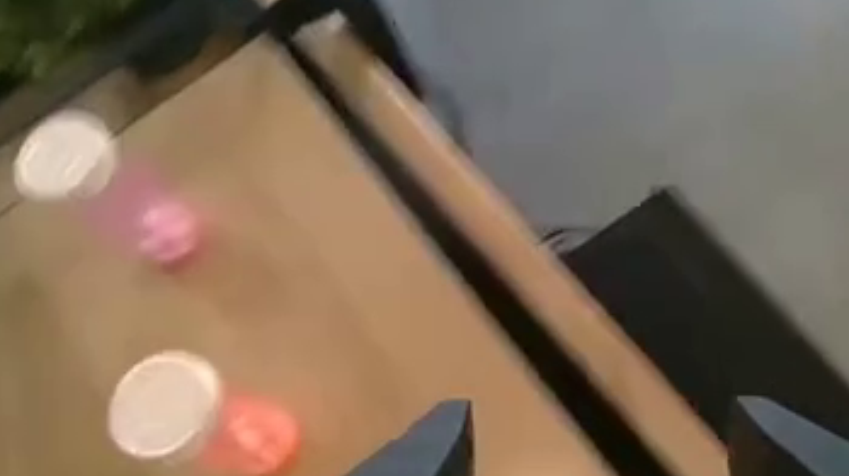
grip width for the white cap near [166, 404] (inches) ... 1.1
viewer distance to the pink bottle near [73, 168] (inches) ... 8.8
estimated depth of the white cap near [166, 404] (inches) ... 7.7
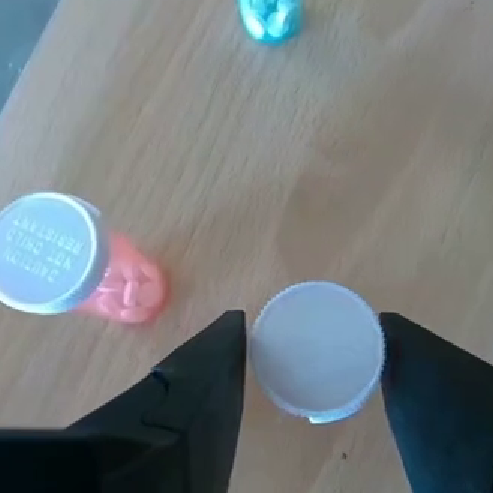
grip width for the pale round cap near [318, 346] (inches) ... 1.0
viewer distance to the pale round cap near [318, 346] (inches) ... 3.5
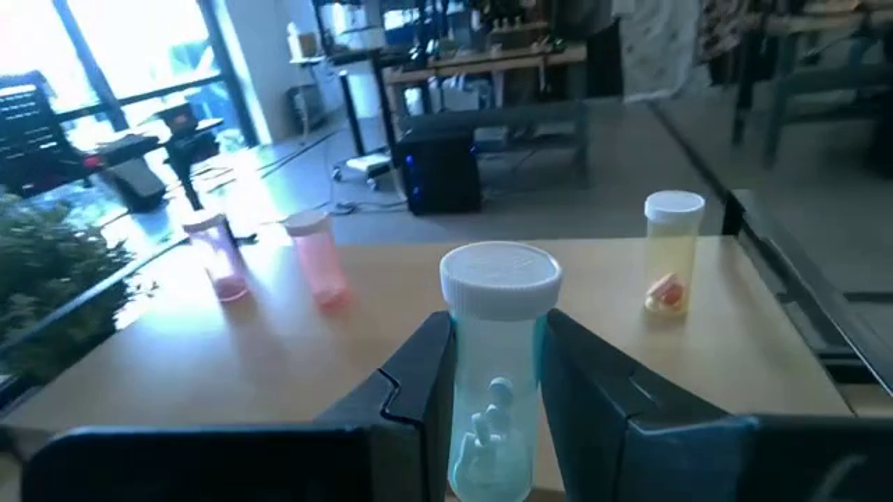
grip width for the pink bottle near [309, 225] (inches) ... 0.9
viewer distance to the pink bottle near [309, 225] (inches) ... 10.4
